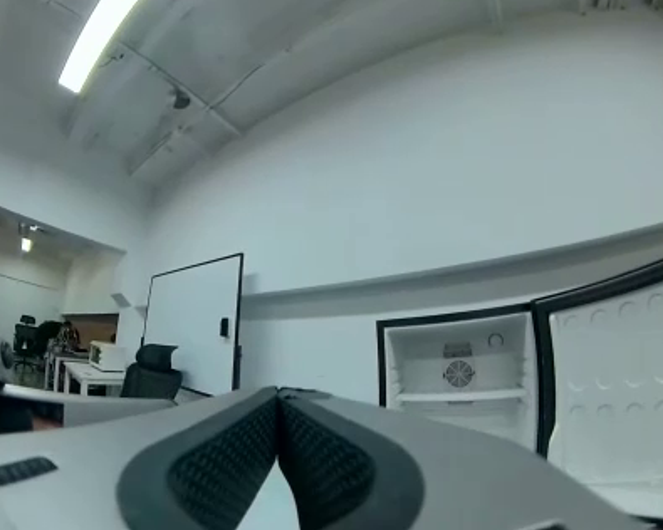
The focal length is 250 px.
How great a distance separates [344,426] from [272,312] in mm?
1607

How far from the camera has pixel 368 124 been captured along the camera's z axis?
151.0 cm

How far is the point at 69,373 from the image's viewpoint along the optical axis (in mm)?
1542

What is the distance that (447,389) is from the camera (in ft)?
2.475

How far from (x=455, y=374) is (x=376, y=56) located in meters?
2.037

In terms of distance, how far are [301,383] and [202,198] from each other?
6.055ft

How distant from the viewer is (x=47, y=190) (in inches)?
59.84

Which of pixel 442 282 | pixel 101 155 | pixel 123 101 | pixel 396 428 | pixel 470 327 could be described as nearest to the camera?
pixel 396 428

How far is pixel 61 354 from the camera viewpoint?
199.0 cm

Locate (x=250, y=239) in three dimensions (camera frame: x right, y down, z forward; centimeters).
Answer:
(-55.3, -18.2, 168.7)

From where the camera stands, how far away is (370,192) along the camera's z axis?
1.381 metres

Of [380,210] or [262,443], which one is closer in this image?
[262,443]

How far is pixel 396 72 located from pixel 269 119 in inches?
43.82

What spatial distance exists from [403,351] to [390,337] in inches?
6.85

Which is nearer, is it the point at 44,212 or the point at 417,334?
the point at 417,334

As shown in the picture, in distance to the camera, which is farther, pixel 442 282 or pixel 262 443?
pixel 442 282

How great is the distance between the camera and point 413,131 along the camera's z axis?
135.8cm

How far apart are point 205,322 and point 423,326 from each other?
1324mm

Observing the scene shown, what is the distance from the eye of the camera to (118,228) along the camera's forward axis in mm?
2285

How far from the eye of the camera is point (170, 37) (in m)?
1.215

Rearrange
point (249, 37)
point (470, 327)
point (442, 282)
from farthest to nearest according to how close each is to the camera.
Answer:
point (249, 37) > point (442, 282) > point (470, 327)

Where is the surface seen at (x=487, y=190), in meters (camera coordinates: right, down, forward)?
(0.736, -0.338, 1.114)

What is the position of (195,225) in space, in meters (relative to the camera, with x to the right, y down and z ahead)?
(-1.222, -0.365, 2.066)
